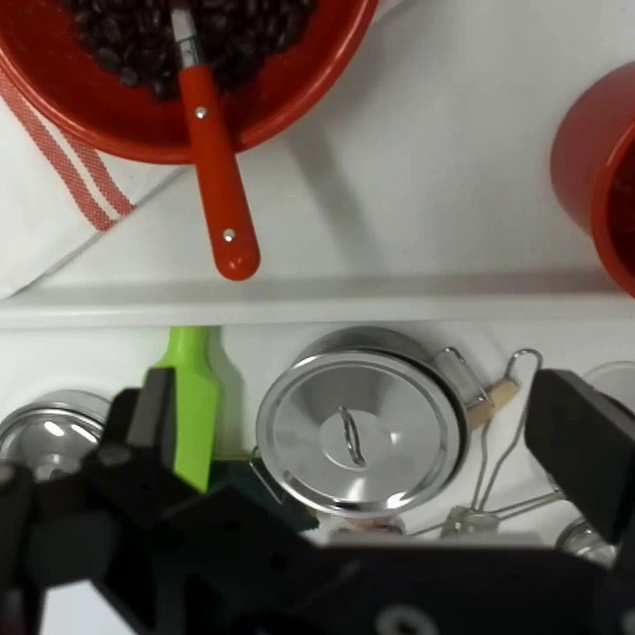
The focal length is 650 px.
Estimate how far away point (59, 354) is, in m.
0.403
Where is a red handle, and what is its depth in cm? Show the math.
Location: (212, 148)
Opposite edges: (196, 66), (242, 279)
Size in the image = √((242 - 196)² + (279 - 66)²) = 218 px
Actual size ≈ 9.0 cm
Distance = focal length · actual size / size in the image = 650 · 9.0 / 218 = 26.8 cm
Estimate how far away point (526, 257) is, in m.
0.322
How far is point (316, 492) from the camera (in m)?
0.358
